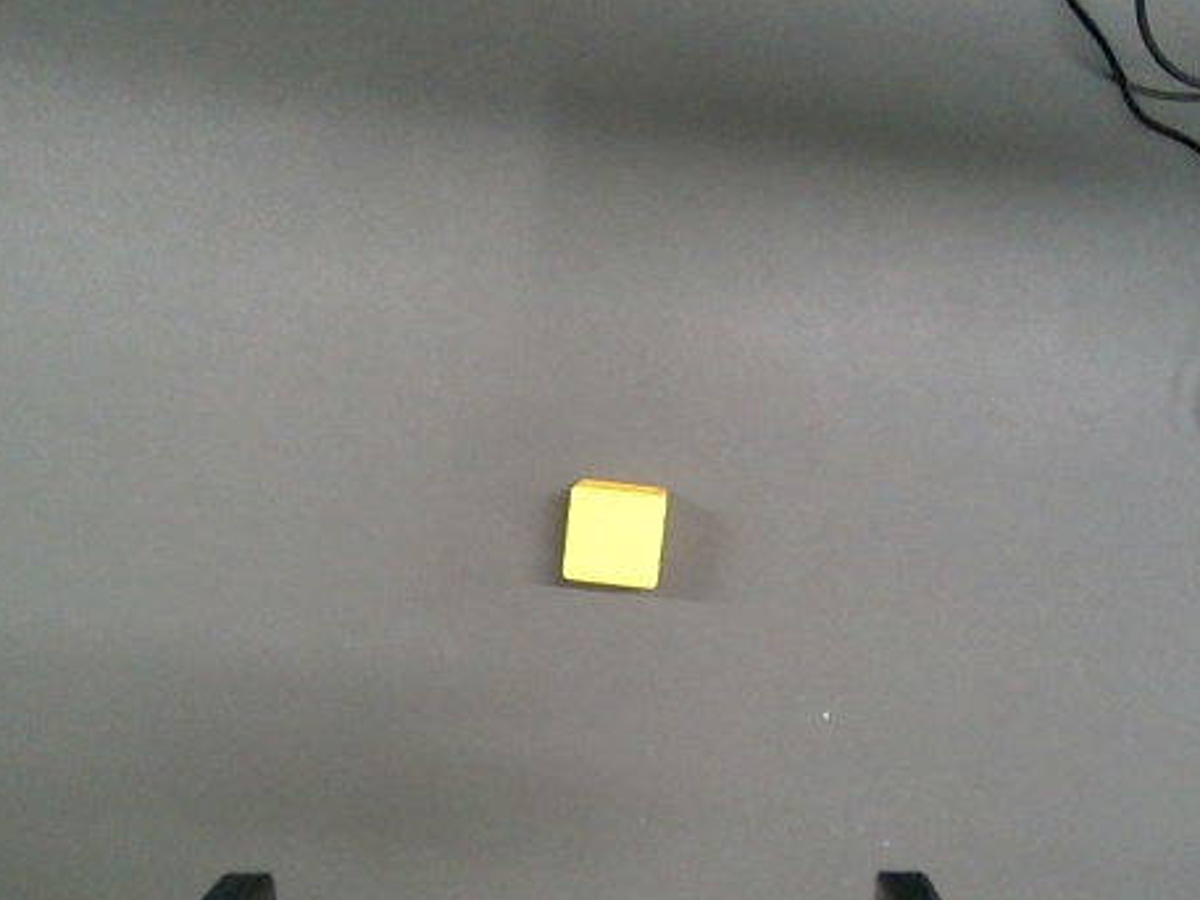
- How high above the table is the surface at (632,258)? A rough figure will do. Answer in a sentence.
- The surface at (632,258) is 0 centimeters above the table.
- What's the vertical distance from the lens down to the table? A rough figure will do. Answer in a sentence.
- The camera is 58 centimeters above the table.
